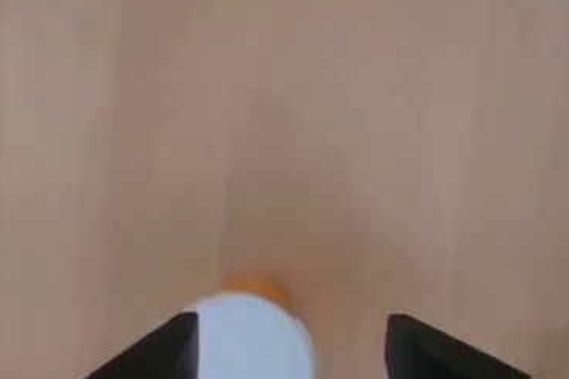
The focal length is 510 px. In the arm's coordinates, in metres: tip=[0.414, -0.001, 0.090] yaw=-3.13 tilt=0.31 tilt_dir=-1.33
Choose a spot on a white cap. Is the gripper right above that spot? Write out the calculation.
White cap: at (245, 371)
Spot straight below the gripper: (295, 322)
Gap right in the picture ≈ -0.014 m
Gap up in the picture ≈ -0.015 m
Picture right, in the arm's axes = (cos(yaw), sin(yaw)) = (cos(-3.13), sin(-3.13)) = (-1.000, -0.012)
Picture up, in the arm's axes = (-sin(yaw), cos(yaw)) = (0.012, -1.000)
Move = gap right * picture right + gap up * picture up = -0.014 * (-1.000, -0.012) + (-0.015) * (0.012, -1.000) = (0.014, 0.015) m
Goal = tip + move = (0.414, -0.001) + (0.014, 0.015) = (0.428, 0.014) m
Length of the move = sqrt(0.014^2 + 0.015^2) = 0.021 m
Lined up (within 0.02 m)? 0.021 >= 0.02, so no
